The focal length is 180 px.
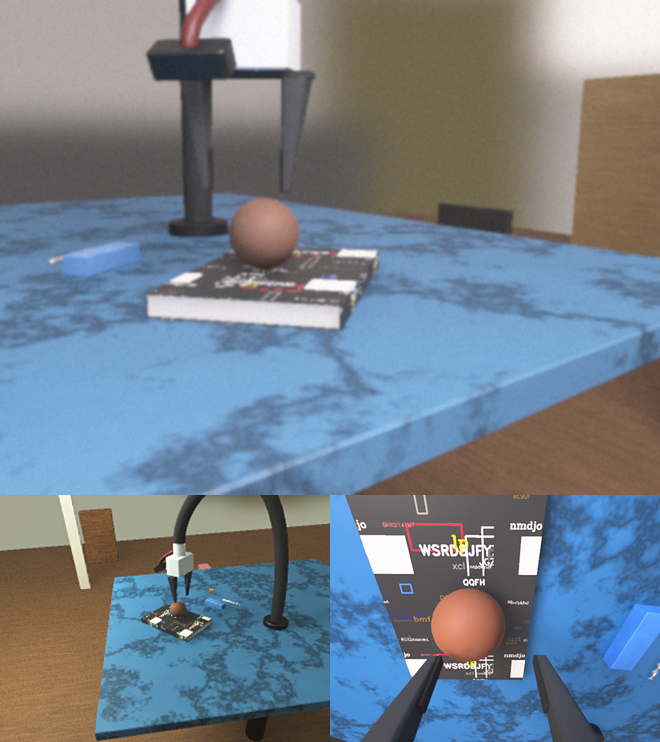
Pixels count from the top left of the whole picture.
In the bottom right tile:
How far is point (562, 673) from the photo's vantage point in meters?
0.275

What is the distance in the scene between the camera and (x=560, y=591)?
0.662 feet

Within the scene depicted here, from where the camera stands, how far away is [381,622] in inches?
8.90

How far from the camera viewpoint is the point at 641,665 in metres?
0.266

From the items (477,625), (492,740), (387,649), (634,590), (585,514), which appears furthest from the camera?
(492,740)

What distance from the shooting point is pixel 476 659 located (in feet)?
0.490

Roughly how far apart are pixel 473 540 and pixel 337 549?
0.143m

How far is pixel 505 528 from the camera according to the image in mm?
150

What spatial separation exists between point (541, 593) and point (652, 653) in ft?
0.642

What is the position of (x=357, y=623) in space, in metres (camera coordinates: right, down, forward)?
(-0.178, 0.007, 0.227)

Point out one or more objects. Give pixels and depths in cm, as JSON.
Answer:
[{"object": "ball", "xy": [468, 625], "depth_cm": 13.0}, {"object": "block", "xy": [633, 637], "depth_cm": 20.9}, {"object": "book", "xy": [449, 559], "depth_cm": 16.4}]

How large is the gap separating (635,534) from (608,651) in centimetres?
15.1

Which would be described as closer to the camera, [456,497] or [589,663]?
[456,497]

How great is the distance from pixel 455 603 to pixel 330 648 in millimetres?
238

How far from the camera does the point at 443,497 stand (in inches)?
5.46

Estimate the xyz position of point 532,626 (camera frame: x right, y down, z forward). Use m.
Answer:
(0.049, 0.010, 0.228)

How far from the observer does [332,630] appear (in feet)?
0.762

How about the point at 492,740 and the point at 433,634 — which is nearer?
the point at 433,634
